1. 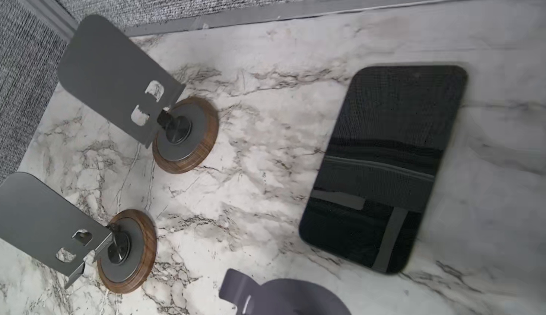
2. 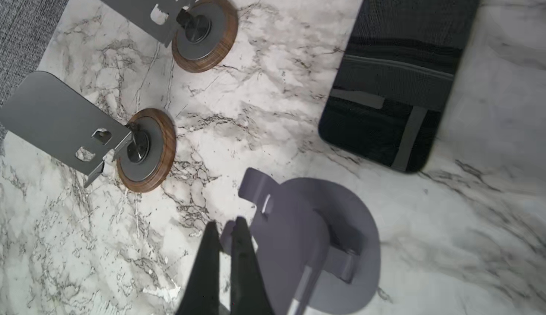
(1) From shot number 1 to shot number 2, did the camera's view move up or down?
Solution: Down
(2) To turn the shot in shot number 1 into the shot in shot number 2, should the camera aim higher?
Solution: No
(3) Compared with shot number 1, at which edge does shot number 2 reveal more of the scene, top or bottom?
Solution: Bottom
